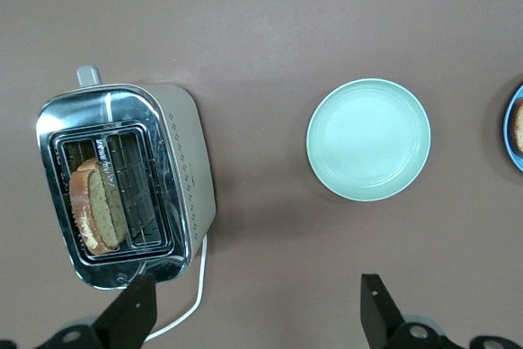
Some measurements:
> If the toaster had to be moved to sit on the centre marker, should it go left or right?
right
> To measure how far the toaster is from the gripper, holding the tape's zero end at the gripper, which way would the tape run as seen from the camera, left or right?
left
